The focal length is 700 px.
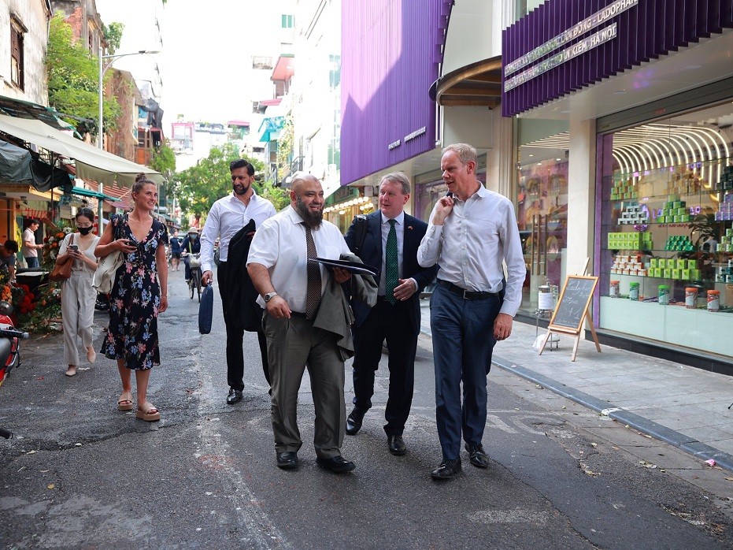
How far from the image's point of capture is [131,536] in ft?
11.1

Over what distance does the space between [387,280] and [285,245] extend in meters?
0.88

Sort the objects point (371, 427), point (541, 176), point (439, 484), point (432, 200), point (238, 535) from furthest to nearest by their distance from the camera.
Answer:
point (432, 200) → point (541, 176) → point (371, 427) → point (439, 484) → point (238, 535)

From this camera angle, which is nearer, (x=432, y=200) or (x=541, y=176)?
(x=541, y=176)

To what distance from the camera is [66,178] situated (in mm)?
11713

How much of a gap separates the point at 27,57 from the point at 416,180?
455 inches

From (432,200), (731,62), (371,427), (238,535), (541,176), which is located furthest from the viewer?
(432,200)

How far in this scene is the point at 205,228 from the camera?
20.7 feet

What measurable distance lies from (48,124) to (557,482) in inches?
552

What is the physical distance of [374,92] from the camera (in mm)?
21256

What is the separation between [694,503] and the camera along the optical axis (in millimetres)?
4194

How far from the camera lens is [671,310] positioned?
9439 millimetres

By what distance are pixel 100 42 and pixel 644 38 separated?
37.4m

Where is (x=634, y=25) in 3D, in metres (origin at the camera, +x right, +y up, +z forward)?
(3.00, 2.80, 7.87)

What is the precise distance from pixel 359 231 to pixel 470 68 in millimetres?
8090

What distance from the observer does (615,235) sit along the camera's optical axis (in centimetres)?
1064

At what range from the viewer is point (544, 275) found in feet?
43.6

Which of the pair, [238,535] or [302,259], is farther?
[302,259]

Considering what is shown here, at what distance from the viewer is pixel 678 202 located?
9.39 meters

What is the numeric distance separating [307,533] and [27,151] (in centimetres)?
807

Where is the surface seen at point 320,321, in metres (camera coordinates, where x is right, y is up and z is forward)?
(-0.29, -0.29, 4.33)

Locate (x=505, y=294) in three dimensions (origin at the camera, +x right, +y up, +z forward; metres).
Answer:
(0.89, -0.12, 4.48)

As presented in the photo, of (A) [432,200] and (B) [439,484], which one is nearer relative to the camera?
(B) [439,484]
